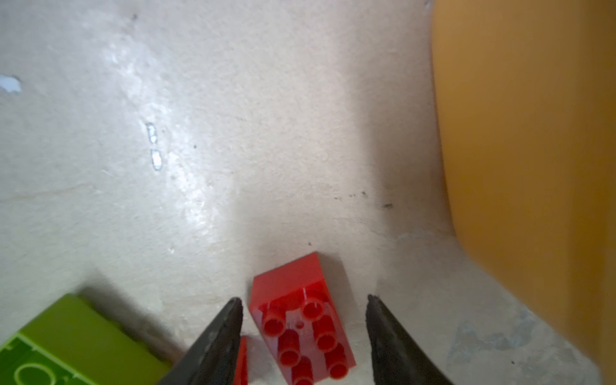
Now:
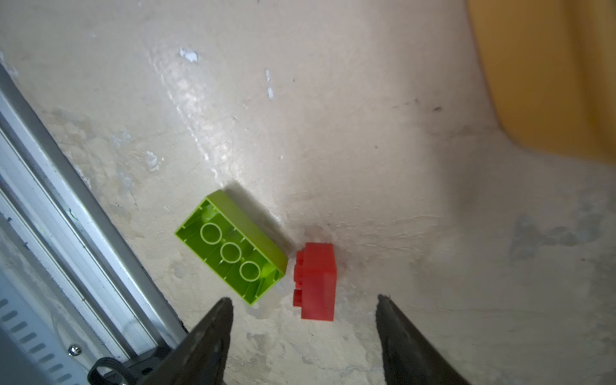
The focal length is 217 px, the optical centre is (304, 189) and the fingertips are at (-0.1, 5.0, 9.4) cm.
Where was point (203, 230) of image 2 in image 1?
[20, 374]
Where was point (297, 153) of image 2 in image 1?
[199, 244]
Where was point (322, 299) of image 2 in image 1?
out of view
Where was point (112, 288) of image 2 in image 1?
out of view
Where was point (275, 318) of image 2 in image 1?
out of view
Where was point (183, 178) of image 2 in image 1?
[5, 270]
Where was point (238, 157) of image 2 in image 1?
[104, 244]
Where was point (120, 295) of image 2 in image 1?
out of view
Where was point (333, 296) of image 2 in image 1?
out of view
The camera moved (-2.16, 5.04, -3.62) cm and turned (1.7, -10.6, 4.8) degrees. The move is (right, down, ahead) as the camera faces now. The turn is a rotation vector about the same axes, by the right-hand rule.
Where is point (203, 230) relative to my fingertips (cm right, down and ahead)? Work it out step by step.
Match in image 1: (20, 374)
Lens distortion: small
With the camera's turn undone = (20, 374) rotated by (-1.7, 10.6, -4.8) degrees = (116, 368)
Parallax in y = 368 − 230 = 138 px
Pixels from centre = 368 − 189 = 179 px
Depth = (focal length × move down − pixels from centre × move ahead) / parallax = (217 × 5.04 − 179 × (-3.62)) / 138 = (1093.68 − (-647.98)) / 138 = 1741.66 / 138 = 12.6 cm
Right of the camera ≈ -5.9 cm
Down from the camera ≈ 2.2 cm
Offset = (right, down, depth) − fingertips = (-5.9, 2.2, 12.6) − (-0.1, 5.0, 9.4) = (-5.8, -2.8, 3.2) cm
Between the fingers? no
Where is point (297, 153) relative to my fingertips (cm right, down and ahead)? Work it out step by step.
Match in image 1: (199, 244)
Lens distortion: small
With the camera's turn undone = (199, 244) rotated by (-1.7, 10.6, -4.8) degrees = (249, 254)
Parallax in y = 254 − 153 = 101 px
Pixels from centre = 254 − 189 = 65 px
Depth = (focal length × move down − pixels from centre × move ahead) / parallax = (217 × 5.04 − 65 × (-3.62)) / 101 = (1093.68 − (-235.3)) / 101 = 1328.98 / 101 = 13.2 cm
Right of the camera ≈ -0.4 cm
Down from the camera ≈ -2.0 cm
Offset = (right, down, depth) − fingertips = (-0.4, -2.0, 13.2) − (-0.1, 5.0, 9.4) = (-0.3, -7.0, 3.8) cm
Between the fingers? no
